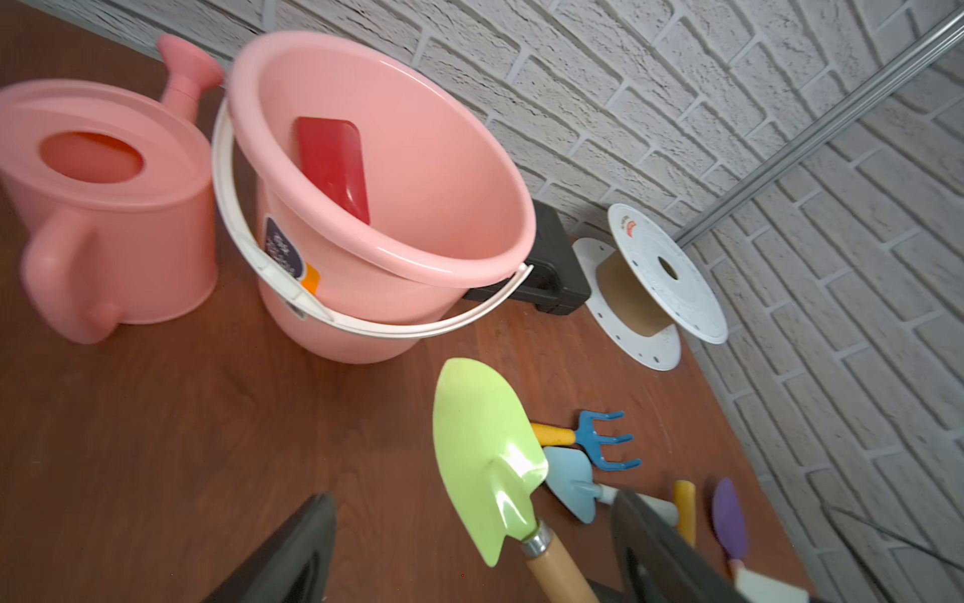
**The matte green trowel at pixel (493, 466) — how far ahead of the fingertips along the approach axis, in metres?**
0.076 metres.

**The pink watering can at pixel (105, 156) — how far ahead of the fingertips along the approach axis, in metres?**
0.154 metres.

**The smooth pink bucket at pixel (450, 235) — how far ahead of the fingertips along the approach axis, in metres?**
0.284 metres.

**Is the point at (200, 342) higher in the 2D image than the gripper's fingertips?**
Yes.

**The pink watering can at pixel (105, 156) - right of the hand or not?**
No.

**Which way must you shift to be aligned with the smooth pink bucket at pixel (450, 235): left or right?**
Left.

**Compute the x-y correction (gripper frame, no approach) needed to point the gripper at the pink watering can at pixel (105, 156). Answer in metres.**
0.218 metres to the left and 0.075 metres up.

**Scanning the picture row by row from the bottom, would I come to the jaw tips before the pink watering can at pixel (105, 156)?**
Yes.

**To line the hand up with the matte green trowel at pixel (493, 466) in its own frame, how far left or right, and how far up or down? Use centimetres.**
1.1 centimetres to the right and 7.7 centimetres down.

